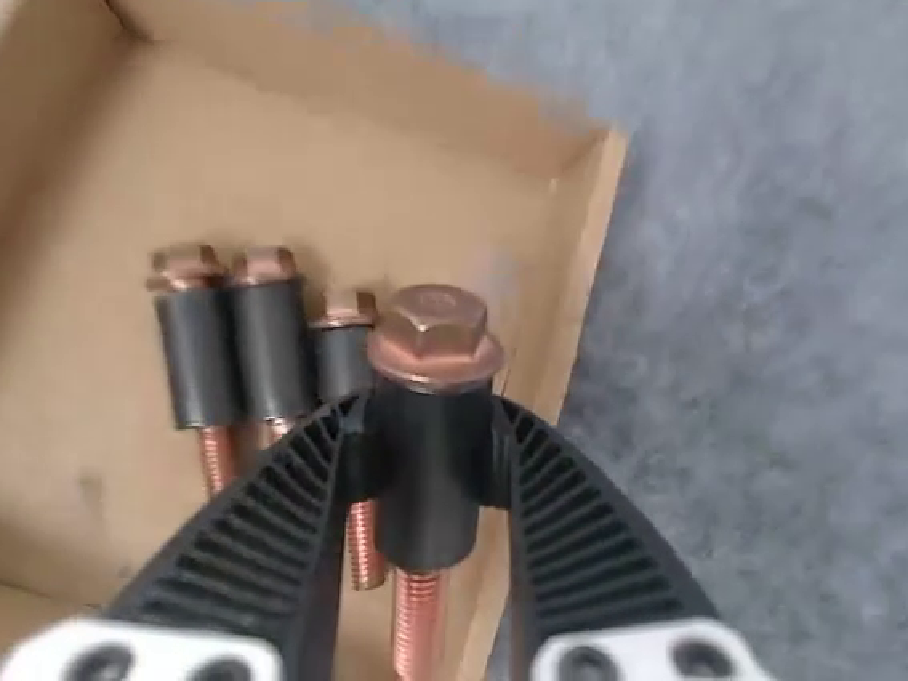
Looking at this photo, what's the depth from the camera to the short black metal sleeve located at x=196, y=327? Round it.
About 18 cm.

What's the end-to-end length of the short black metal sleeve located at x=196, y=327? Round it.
About 3 cm.

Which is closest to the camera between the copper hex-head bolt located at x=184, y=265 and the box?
The copper hex-head bolt.

